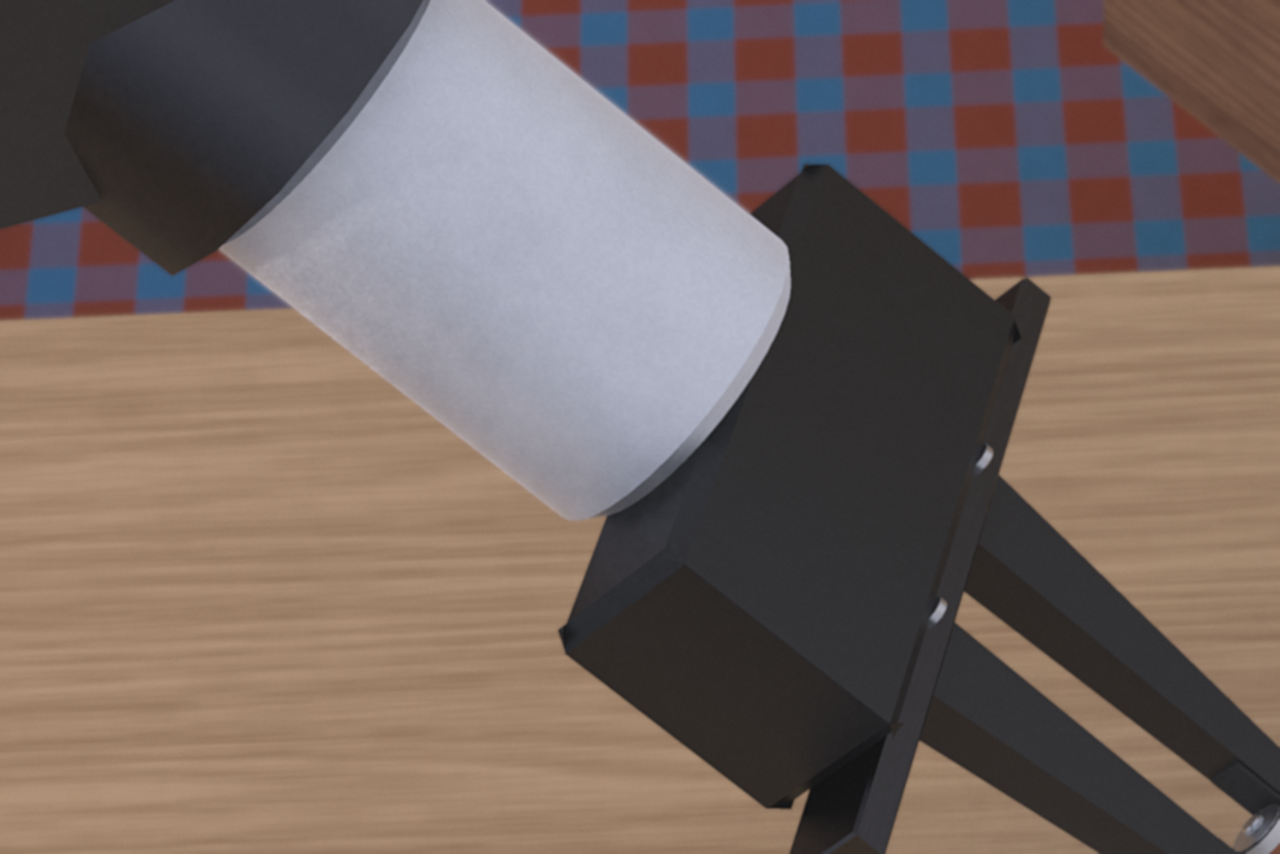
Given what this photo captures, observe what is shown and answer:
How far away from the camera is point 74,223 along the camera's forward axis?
2141 millimetres

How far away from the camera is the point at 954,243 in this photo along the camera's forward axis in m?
2.10

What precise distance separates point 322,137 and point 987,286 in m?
0.36

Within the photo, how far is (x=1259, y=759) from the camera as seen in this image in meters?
0.83

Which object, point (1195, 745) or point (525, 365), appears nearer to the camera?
point (525, 365)

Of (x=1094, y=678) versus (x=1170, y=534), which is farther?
(x=1170, y=534)

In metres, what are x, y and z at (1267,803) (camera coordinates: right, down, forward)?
(0.095, 0.057, 0.826)

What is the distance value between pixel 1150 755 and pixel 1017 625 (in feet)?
0.61

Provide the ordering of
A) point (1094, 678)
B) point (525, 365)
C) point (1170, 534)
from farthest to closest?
point (1170, 534) → point (1094, 678) → point (525, 365)

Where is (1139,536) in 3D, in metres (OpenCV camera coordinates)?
(0.095, 0.021, 1.032)

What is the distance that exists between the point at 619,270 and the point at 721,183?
137.7 centimetres

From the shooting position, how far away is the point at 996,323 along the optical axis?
82.1cm

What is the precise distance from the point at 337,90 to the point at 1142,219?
4.562 ft

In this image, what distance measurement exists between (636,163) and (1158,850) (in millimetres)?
130

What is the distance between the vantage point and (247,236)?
2.485 ft

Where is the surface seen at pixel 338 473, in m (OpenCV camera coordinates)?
(-0.059, 0.009, 1.055)

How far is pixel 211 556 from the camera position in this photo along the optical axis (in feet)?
3.42

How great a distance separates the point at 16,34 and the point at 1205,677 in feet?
0.71

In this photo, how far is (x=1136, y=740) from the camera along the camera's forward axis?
1.00m

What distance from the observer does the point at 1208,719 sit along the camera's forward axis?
32.39 inches

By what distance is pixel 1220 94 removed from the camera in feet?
6.21

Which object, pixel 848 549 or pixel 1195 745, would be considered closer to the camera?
pixel 848 549

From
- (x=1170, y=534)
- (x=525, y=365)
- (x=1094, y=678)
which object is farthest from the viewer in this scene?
(x=1170, y=534)
